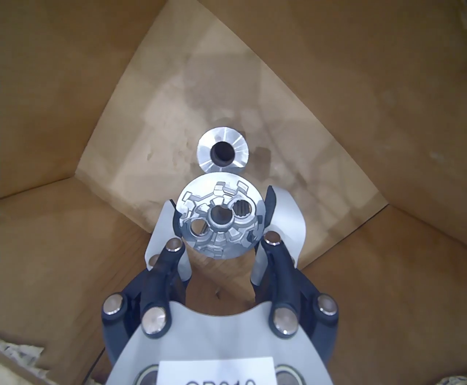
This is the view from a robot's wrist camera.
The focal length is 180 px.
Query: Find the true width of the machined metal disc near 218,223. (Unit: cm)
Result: approximately 5.2 centimetres
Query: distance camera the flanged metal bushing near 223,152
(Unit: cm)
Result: approximately 13.9 centimetres
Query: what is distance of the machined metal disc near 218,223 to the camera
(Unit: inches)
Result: approximately 4.3 inches
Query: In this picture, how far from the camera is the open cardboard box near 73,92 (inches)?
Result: approximately 5.0 inches
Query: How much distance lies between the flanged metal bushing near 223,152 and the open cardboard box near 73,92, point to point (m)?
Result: approximately 0.126 metres
